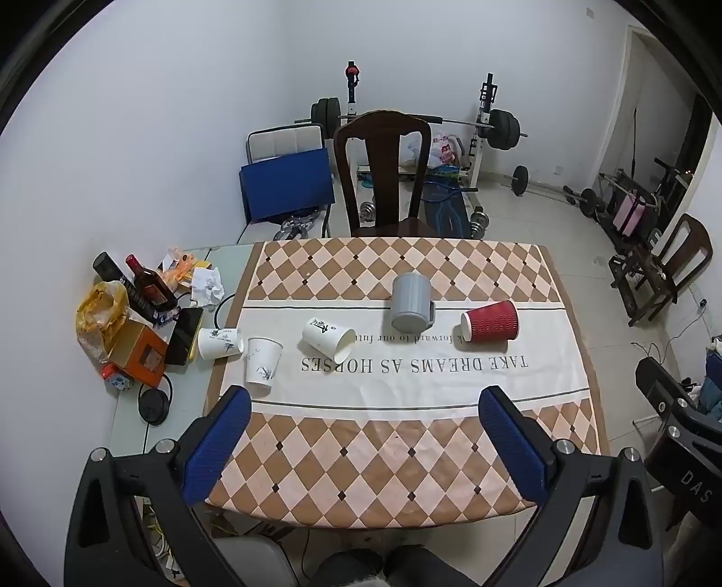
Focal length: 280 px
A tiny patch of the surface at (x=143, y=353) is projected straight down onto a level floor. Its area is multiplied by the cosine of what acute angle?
89°
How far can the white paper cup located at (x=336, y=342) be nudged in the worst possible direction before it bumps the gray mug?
2.9in
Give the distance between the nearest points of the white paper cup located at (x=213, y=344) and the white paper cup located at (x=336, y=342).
5.2in
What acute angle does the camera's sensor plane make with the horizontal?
38°
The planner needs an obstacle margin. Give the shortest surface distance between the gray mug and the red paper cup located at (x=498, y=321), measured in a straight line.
2.2in
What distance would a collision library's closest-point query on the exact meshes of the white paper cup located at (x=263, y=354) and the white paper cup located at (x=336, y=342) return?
1.8in
